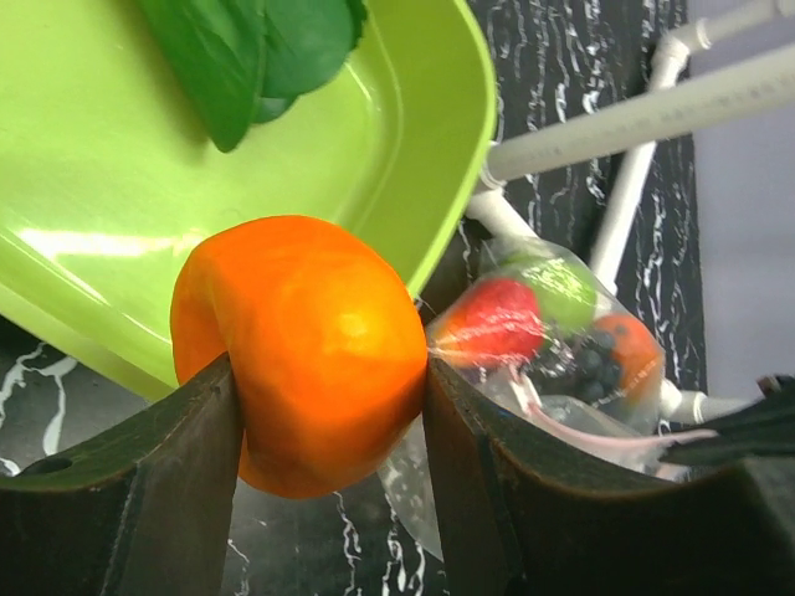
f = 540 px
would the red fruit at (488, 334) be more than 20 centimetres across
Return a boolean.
false

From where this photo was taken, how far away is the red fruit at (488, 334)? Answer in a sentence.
That's 32.8 centimetres.

